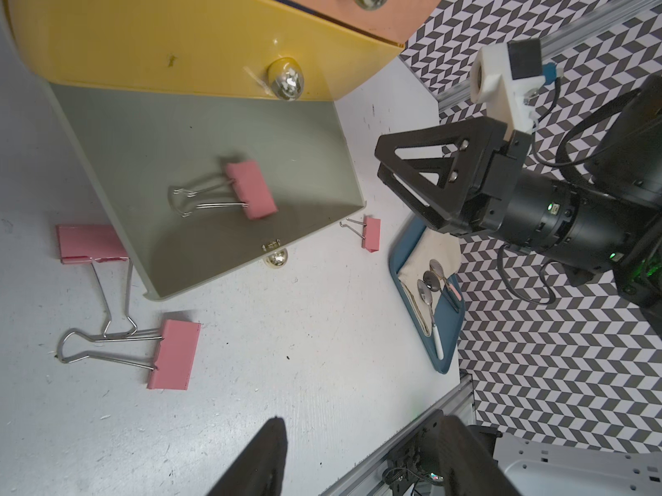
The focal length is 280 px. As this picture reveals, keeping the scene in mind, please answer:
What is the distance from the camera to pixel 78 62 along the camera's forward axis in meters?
0.13

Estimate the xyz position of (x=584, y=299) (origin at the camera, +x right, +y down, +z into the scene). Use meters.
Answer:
(0.560, 0.104, 0.571)

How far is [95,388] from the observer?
0.21m

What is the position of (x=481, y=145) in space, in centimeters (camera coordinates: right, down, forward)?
(10.5, -6.6, 18.9)

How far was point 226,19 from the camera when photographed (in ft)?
0.45

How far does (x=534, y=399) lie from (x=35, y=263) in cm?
87.9

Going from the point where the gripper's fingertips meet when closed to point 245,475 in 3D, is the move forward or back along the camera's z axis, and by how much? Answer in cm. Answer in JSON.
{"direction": "back", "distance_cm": 2.8}

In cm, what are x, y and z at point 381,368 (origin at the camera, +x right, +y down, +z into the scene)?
(8.6, 19.0, 45.2)

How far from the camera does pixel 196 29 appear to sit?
137 mm

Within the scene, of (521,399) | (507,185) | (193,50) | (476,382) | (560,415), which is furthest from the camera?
(476,382)

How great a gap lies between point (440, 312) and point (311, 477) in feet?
1.37

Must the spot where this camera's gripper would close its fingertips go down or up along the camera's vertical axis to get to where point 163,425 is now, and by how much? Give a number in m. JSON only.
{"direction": "down", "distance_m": 0.083}

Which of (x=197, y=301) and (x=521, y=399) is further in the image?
(x=521, y=399)

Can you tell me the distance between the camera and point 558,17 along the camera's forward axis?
0.58 m

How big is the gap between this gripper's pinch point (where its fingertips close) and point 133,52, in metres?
0.17

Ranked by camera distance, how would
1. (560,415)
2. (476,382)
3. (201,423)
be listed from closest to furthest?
(201,423) → (560,415) → (476,382)

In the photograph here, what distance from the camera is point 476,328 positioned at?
72.2cm

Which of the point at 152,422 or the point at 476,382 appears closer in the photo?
the point at 152,422

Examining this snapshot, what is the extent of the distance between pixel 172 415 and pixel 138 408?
0.03 meters

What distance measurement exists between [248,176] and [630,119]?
0.959 feet

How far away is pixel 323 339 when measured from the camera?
37.2 centimetres

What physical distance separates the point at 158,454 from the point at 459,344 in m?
0.73

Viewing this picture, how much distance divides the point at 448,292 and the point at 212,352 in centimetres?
55.1

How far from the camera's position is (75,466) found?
19.5 centimetres

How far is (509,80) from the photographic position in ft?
0.70

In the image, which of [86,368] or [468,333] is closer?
[86,368]

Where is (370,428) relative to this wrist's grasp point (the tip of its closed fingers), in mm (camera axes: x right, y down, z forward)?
(56, 206, 322)
